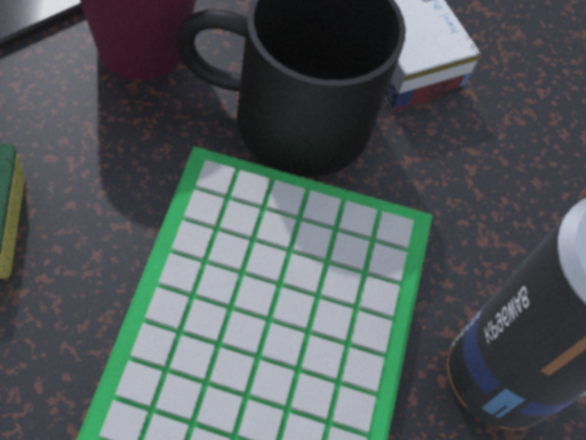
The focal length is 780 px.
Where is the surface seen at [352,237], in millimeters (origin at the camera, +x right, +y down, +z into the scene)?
(29, 9, 394)

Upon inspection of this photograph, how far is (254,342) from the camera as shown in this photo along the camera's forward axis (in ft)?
1.19

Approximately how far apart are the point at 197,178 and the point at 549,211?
19.1 cm

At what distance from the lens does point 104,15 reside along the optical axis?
15.42 inches

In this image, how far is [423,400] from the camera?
1.238ft

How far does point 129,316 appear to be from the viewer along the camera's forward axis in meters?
0.36

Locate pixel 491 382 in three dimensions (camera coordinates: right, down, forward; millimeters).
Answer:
(83, 69, 342)

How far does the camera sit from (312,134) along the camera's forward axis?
393mm

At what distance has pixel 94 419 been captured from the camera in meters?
0.34

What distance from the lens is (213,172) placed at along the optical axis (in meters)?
0.40

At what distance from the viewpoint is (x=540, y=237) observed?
1.406ft
